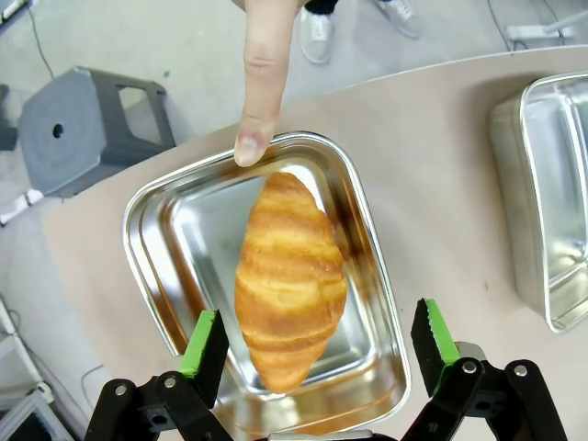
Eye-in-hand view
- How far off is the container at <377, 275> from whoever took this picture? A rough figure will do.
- Depth: 0.17 m.
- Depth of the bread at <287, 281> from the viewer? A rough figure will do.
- Close to 0.18 m.
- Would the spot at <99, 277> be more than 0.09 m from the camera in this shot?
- Yep
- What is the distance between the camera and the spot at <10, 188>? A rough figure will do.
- 1.05 m from the camera.
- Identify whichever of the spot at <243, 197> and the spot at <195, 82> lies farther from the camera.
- My answer is the spot at <195, 82>.
